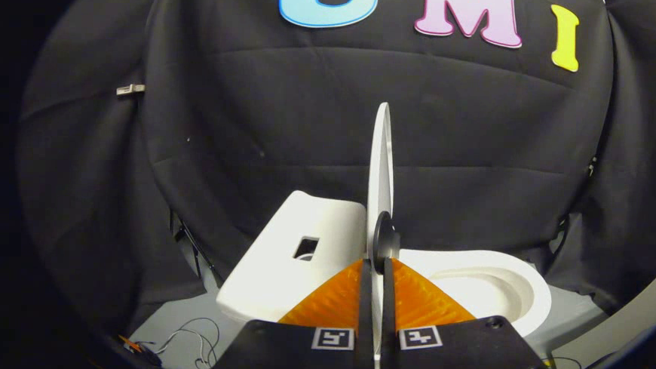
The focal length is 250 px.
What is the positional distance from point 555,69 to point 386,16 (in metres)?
0.640

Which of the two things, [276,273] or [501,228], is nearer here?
[276,273]

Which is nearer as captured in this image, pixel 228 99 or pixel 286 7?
pixel 286 7

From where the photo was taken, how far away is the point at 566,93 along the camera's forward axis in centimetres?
51.9

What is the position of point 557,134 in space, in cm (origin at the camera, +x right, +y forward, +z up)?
(84.3, 60.5, 19.7)

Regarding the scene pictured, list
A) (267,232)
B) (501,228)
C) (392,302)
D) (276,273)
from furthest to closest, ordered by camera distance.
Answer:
1. (501,228)
2. (267,232)
3. (276,273)
4. (392,302)

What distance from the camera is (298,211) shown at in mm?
529

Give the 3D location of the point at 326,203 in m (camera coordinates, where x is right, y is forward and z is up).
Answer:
(-0.004, 0.573, -0.050)

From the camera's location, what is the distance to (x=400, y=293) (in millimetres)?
104

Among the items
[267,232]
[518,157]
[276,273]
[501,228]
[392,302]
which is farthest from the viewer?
[501,228]

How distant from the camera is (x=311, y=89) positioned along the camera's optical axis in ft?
2.156

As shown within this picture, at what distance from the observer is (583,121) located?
549mm

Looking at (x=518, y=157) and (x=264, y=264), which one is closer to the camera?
(x=264, y=264)

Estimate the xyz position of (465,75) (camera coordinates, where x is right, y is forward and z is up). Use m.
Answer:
(0.397, 0.582, 0.373)

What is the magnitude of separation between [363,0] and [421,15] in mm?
182

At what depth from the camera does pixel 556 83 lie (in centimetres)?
51.5

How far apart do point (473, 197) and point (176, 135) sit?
3.613ft

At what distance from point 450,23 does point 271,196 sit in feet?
2.835

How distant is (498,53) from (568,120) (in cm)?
44.1

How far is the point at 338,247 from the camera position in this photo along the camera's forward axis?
430 mm

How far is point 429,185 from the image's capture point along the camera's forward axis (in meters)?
0.764

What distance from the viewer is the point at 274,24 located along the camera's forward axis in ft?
1.860

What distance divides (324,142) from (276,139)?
0.150 meters
